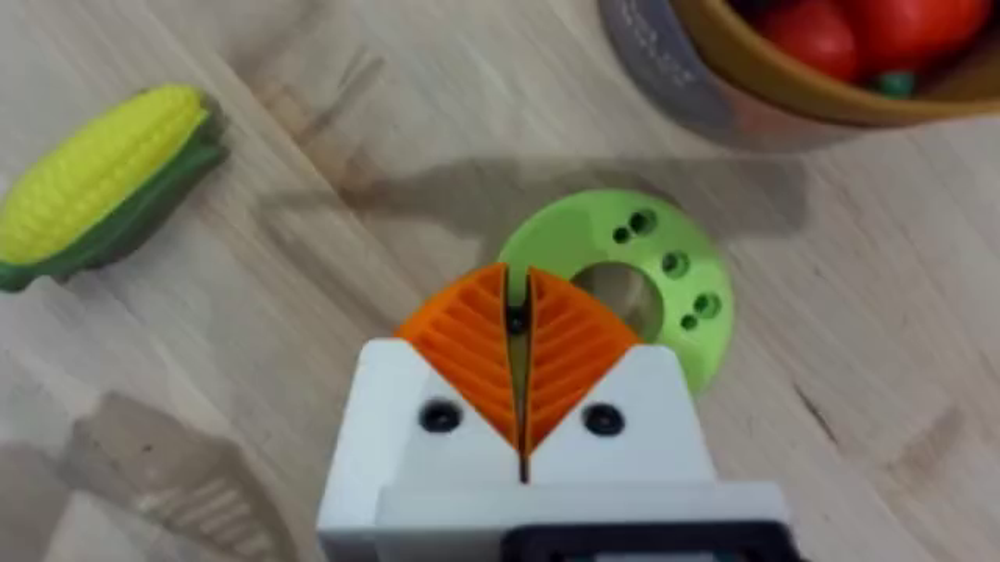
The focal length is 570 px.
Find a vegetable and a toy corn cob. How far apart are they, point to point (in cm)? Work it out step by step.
Vegetable: at (657, 264), depth ~ 19.7 cm
Toy corn cob: at (102, 180), depth ~ 18.4 cm
Gap in the image plane ~ 18.4 cm
Depth gap = 19.7 - 18.4 = 1.3 cm
Straight-line distance = sqrt(gap in the image plane**2 + depth gap**2) = sqrt(18.4**2 + 1.3**2) = 18.4 cm
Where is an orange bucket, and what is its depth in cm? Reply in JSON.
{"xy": [780, 69], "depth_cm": 12.2}
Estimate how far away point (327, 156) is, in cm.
21.3
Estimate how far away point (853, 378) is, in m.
0.227
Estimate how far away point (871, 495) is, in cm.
23.3
